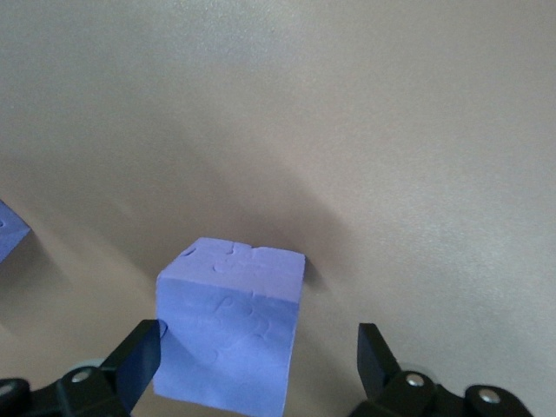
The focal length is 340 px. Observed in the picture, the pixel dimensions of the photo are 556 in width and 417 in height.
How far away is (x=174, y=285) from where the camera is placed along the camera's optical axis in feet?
0.45

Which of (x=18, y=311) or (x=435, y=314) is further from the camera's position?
(x=18, y=311)

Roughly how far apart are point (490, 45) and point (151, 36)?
0.17m

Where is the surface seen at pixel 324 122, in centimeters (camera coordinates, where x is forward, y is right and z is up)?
(17.2, 2.2, 4.6)

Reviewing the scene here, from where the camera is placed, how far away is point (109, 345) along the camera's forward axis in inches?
8.46

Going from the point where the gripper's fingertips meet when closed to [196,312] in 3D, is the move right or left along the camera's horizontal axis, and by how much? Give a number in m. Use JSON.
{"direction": "left", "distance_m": 0.024}

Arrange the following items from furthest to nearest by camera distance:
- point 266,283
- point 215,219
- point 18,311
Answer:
point 18,311 > point 215,219 > point 266,283

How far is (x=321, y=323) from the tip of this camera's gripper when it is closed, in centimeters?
4.7

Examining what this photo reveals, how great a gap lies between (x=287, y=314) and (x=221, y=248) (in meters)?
0.06

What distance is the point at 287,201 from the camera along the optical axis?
18.3 centimetres

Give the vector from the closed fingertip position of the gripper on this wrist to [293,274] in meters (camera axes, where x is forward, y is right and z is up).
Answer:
(-0.007, 0.016, 0.033)

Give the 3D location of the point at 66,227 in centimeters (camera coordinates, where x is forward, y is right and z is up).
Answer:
(19.9, -12.7, -0.9)

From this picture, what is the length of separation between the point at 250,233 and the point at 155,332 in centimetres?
7.0

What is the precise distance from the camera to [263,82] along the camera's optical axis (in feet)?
0.56

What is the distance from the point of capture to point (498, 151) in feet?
0.55

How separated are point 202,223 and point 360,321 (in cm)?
10.7

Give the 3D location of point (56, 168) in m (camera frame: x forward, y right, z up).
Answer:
(0.191, -0.128, 0.025)

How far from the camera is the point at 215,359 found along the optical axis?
0.14 meters

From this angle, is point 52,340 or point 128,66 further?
point 52,340

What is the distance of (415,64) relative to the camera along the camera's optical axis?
0.529 ft

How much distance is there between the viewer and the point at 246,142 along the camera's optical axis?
0.583ft

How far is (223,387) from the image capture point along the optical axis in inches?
5.63

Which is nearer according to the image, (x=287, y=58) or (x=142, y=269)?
(x=287, y=58)

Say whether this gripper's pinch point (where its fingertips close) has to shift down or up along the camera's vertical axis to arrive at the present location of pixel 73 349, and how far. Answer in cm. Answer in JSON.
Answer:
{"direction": "down", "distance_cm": 2.8}

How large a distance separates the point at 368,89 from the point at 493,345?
159 millimetres

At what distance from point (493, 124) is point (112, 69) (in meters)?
0.20

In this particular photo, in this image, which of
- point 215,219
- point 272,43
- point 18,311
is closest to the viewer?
point 272,43
